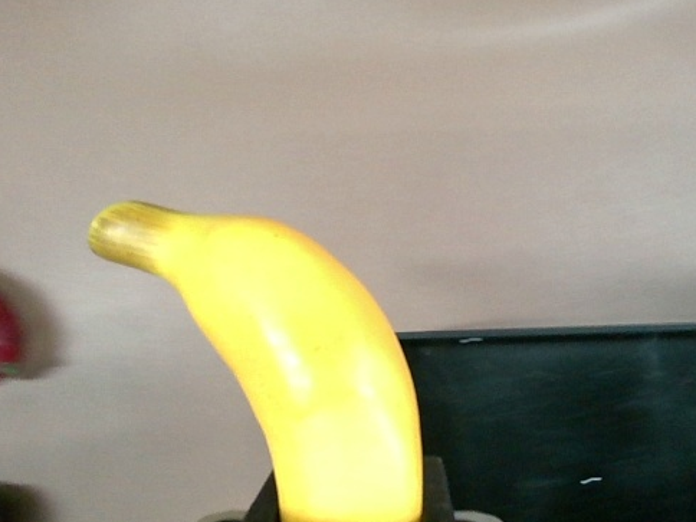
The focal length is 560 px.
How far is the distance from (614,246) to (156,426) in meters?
0.355

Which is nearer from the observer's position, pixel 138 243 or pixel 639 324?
pixel 138 243

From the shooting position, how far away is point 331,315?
130 mm

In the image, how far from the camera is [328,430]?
12.4 centimetres

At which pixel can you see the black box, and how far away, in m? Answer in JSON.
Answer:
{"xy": [647, 436], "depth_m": 0.357}

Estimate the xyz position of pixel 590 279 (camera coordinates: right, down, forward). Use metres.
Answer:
(0.174, 0.013, 0.388)

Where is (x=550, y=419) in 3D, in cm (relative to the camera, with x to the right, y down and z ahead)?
(13.8, 10.8, 36.3)

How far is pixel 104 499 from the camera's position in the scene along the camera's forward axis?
405 mm

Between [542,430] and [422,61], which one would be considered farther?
[422,61]

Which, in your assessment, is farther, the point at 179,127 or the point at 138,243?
the point at 179,127

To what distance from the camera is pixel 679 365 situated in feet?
1.173

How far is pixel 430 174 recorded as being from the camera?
40.2 centimetres

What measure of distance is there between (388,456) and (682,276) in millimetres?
348

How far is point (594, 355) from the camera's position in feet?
1.208

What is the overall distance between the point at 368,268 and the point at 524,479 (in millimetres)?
182

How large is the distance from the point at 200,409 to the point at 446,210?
8.95 inches

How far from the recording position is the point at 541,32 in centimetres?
40.1

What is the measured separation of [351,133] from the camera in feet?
1.340
